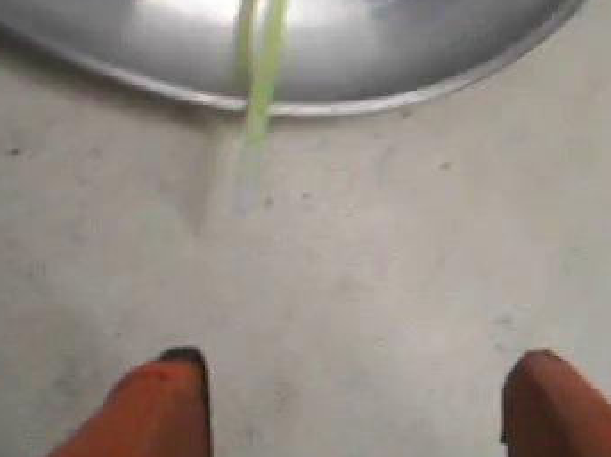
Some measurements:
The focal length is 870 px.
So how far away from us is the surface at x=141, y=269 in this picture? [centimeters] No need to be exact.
21 cm.
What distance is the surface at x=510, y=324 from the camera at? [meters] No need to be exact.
0.25 m.
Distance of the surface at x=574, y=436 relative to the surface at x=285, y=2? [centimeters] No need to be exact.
16 cm.
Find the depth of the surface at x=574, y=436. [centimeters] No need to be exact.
9 cm.
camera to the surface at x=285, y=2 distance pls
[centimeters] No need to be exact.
23 cm.
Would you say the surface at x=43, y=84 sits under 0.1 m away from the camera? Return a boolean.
False
